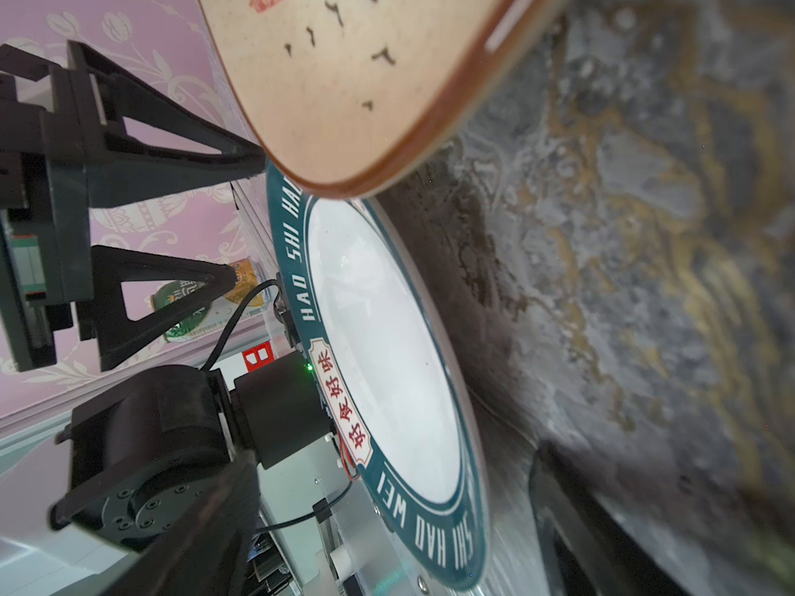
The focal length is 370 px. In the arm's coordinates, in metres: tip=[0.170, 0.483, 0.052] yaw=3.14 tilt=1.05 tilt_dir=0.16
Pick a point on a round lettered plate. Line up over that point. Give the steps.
Round lettered plate: at (372, 335)
Spot straight below the gripper: (489, 407)
Offset right in the image ≈ -0.063 m
Offset up in the image ≈ -0.023 m, after correcting for the viewing angle (in raw pixels, the point is above the landing spot)
Image right, in the arm's axes = (cos(yaw), sin(yaw)) = (cos(3.14), sin(3.14)) = (-1.000, 0.002)
Image up, in the arm's axes = (-sin(yaw), cos(yaw)) = (-0.002, -1.000)
Move = offset right × image right + offset up × image up = -0.063 × (-1.000, 0.002) + (-0.023) × (-0.002, -1.000) = (0.063, 0.023) m
Target = tip + move = (0.170, 0.483) + (0.063, 0.023) = (0.233, 0.506) m
Distance to move = √(0.063² + 0.023²) = 0.067 m
Lined up to begin with (within 0.02 m)? 0.067 ≥ 0.02, so no
